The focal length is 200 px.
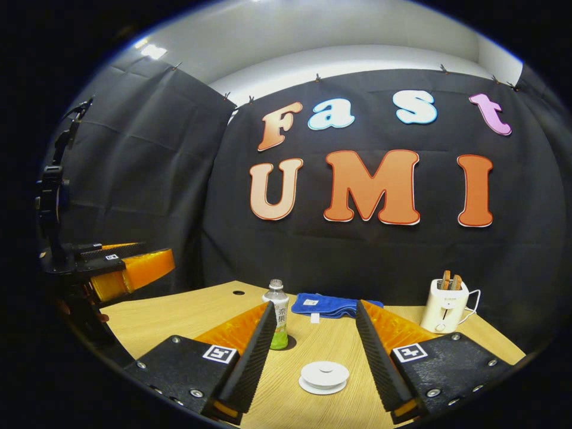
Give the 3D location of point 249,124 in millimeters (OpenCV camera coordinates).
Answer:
(-279, -724, 1196)

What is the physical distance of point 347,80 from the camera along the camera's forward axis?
85.2cm

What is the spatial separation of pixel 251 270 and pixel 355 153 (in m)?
0.78

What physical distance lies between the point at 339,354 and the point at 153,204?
3.439 ft

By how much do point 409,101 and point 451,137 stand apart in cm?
30.9

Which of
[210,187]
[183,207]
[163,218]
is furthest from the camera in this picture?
[210,187]

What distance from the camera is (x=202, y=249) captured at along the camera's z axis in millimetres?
1100

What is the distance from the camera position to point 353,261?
0.66m

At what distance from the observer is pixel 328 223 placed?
73.3 cm

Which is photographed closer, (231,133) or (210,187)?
(210,187)

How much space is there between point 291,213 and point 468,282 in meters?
0.81

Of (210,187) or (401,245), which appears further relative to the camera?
(210,187)

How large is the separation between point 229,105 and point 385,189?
157.4cm

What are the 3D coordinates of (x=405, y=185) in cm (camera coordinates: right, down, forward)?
(42.1, -12.2, 57.2)

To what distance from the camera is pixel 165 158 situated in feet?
2.93

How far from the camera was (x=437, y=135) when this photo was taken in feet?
1.68

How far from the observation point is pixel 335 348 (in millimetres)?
359

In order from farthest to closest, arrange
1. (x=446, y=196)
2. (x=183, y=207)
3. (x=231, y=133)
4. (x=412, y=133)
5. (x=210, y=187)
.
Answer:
1. (x=231, y=133)
2. (x=210, y=187)
3. (x=183, y=207)
4. (x=412, y=133)
5. (x=446, y=196)

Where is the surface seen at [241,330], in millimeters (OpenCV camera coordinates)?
(-31, 81, 96)

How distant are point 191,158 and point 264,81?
1.12 metres

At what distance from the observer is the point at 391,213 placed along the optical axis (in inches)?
23.45

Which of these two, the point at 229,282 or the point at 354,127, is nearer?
the point at 354,127

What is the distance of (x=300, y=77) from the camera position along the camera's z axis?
1.15 meters
